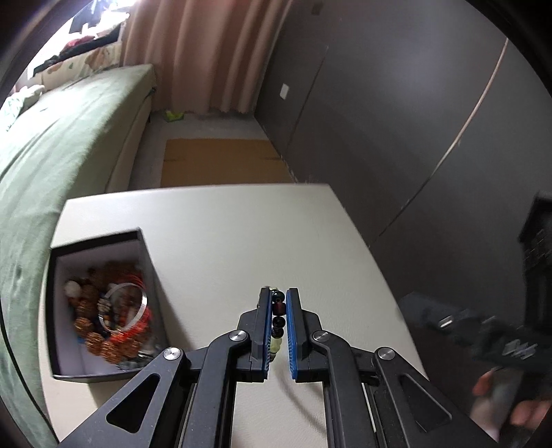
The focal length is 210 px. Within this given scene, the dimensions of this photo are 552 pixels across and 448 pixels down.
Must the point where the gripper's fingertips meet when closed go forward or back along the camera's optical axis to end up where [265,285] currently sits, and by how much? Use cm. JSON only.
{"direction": "forward", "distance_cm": 9.0}

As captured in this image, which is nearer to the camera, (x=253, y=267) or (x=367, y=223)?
(x=253, y=267)

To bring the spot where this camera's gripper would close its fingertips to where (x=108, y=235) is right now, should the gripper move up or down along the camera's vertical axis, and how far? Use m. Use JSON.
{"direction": "up", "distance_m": 0.038}

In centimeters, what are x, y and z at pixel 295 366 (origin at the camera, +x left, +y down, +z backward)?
(-0.7, 4.7, -6.8)

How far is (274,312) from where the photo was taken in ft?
0.370

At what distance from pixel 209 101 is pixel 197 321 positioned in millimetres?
1543

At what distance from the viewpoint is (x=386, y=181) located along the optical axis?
0.592 m

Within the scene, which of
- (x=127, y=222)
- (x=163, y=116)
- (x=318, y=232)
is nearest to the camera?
(x=127, y=222)

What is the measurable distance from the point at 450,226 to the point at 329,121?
2.087 ft

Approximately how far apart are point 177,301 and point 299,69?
122.7cm

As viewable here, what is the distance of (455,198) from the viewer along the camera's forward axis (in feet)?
1.287

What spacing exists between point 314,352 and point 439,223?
22.26 inches

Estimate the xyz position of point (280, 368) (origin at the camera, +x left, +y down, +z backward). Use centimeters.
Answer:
(-0.2, 11.9, -17.2)

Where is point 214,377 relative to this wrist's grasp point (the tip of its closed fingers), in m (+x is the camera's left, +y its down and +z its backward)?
(0.020, 0.009, 0.075)

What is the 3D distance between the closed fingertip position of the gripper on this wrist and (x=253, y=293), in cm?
8.7

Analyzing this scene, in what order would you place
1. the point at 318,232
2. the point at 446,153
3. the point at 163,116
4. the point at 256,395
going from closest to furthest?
the point at 256,395 → the point at 318,232 → the point at 446,153 → the point at 163,116

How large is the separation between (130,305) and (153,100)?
1.546m

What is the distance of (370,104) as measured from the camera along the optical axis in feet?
1.889

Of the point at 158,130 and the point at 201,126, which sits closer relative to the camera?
the point at 158,130

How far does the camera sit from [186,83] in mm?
1027

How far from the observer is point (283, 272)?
0.774 feet

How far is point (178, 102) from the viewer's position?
1.131 metres

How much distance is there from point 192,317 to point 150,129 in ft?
4.679

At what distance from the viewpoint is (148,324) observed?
13.3cm

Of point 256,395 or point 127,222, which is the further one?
point 127,222

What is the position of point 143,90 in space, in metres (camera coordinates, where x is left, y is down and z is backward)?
(0.664, -0.737, -0.693)

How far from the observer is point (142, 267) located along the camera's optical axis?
135 millimetres
